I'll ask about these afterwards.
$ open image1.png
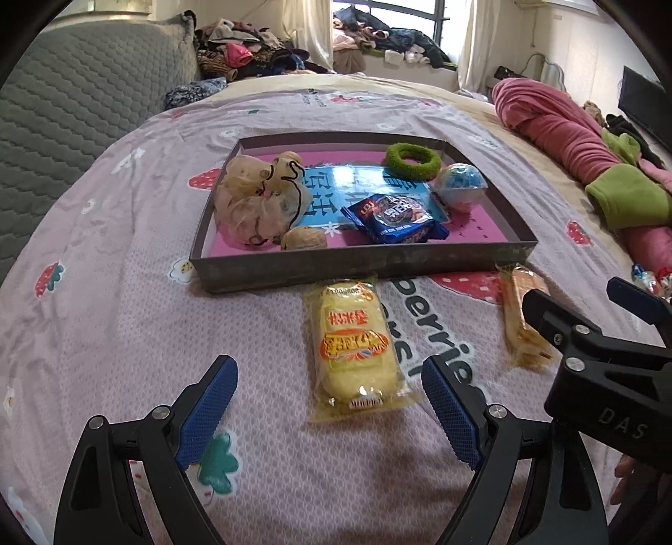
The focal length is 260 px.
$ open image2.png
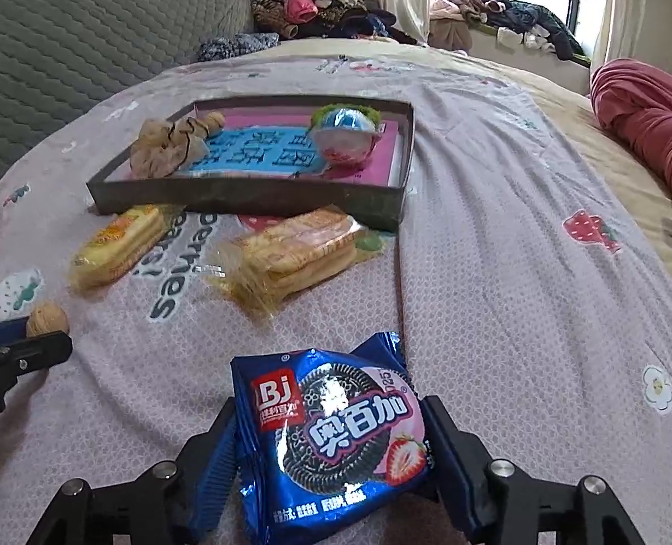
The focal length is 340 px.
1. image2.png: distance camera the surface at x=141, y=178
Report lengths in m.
0.286 m
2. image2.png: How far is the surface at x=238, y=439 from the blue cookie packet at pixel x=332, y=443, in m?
0.030 m
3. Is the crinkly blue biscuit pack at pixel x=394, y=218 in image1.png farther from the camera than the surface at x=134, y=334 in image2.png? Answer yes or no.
yes
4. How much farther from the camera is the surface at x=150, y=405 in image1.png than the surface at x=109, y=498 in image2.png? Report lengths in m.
0.065 m
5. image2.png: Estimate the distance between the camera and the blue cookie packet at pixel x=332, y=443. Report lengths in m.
0.086 m
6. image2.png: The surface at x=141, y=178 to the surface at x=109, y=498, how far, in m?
0.309 m
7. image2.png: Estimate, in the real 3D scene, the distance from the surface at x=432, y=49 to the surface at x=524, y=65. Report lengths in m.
1.476 m
